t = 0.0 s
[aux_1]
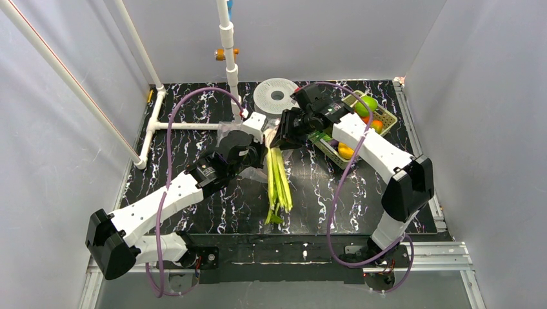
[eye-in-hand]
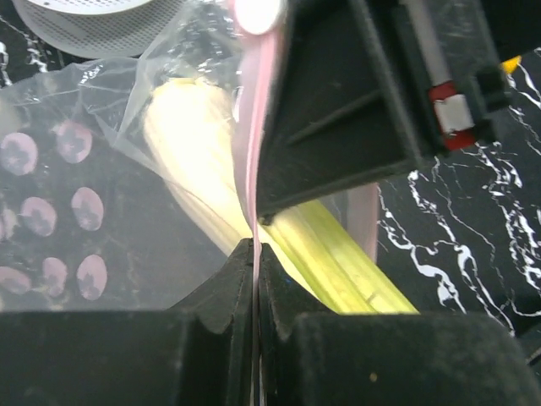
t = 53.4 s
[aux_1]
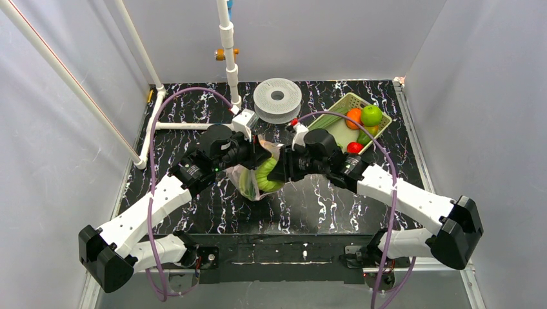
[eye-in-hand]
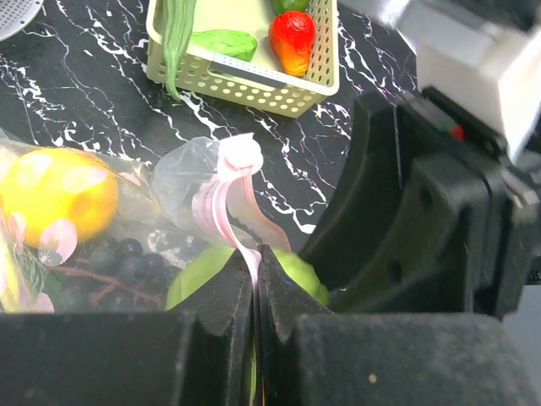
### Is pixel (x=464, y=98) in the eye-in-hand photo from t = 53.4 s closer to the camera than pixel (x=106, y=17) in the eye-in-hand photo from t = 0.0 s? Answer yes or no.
yes

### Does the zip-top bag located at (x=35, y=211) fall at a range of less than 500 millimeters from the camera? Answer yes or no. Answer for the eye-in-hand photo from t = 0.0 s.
yes

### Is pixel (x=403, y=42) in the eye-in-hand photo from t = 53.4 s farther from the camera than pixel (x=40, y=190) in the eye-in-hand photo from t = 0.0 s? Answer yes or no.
yes

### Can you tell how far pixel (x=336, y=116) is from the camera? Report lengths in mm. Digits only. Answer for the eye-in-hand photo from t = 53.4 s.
512

